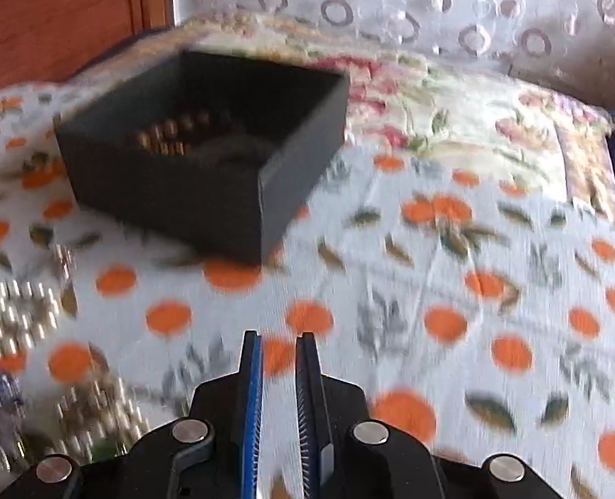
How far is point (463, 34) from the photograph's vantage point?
1734 millimetres

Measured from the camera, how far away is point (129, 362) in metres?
0.169

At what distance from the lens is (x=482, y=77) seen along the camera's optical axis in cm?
112.6

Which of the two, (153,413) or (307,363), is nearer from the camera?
(307,363)

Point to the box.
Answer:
(210, 158)

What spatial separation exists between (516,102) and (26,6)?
4.131 ft

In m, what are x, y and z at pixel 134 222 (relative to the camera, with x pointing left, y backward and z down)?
(0.094, -0.225, -0.014)

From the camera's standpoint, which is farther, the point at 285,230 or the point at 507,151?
the point at 507,151

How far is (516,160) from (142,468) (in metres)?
0.912

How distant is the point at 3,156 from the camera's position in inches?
10.87

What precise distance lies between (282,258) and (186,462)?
151 mm

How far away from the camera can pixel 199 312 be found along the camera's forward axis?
0.191m

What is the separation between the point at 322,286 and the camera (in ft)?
0.678

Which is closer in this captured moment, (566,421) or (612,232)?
(566,421)

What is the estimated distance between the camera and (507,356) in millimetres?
182

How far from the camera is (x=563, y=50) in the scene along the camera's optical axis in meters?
1.571

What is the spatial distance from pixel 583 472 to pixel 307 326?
0.140 meters

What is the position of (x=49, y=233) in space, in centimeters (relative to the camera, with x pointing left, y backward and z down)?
(14.7, -22.1, -0.9)
